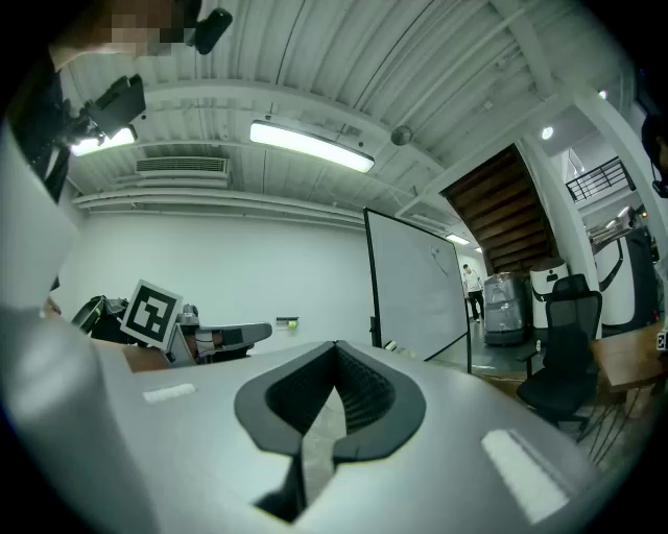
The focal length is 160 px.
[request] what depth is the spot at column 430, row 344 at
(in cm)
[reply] Estimated at 81.8 cm.
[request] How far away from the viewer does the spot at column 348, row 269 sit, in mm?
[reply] The depth is 2562 mm.
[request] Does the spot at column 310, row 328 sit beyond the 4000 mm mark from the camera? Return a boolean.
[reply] False
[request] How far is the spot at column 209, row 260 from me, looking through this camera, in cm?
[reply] Roughly 181.0 cm from the viewpoint.
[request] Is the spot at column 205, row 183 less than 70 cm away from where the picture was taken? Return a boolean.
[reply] False
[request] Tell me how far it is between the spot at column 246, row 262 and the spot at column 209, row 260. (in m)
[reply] Somewhere around 0.534 m.
